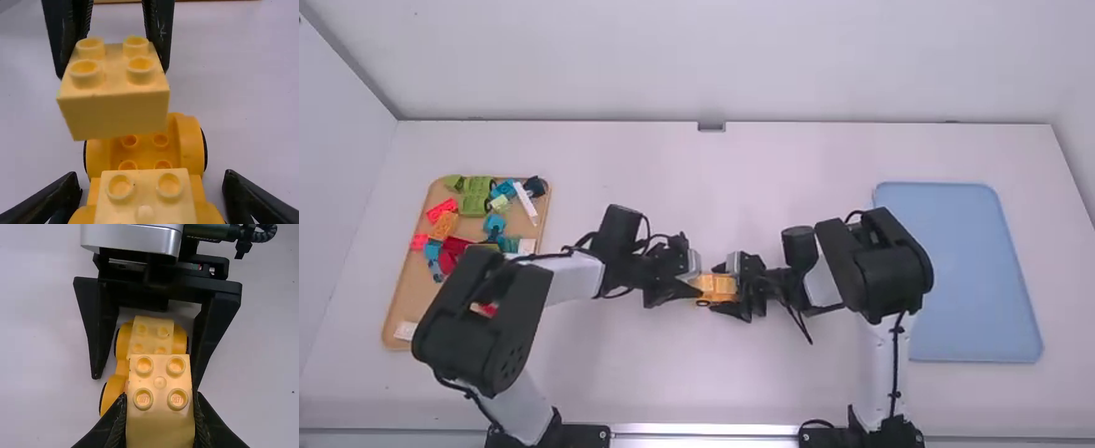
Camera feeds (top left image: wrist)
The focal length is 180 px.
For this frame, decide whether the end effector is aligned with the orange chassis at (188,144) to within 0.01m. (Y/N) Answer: N
